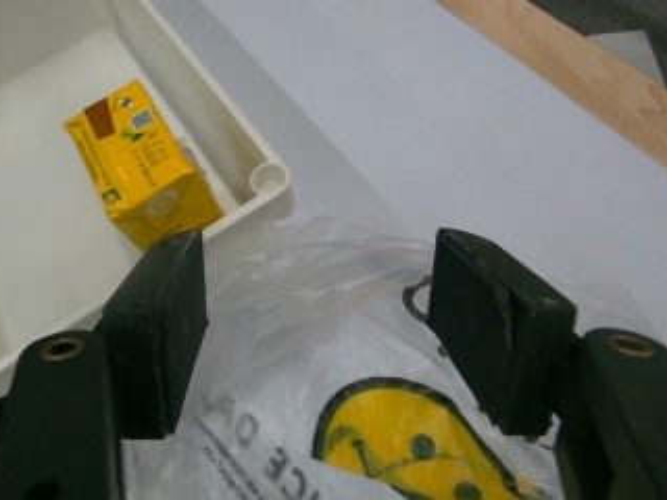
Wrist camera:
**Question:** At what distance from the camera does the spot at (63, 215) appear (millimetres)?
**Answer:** About 298 mm.

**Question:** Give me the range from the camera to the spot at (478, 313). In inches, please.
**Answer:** 3.5 in or so.

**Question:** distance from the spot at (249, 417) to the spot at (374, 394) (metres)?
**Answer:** Around 0.067 m.

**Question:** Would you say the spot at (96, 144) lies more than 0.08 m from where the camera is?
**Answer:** yes

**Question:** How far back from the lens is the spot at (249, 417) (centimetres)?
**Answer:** About 23.7 cm.

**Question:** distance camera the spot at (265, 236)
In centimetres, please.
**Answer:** I'd estimate 22.9 cm.

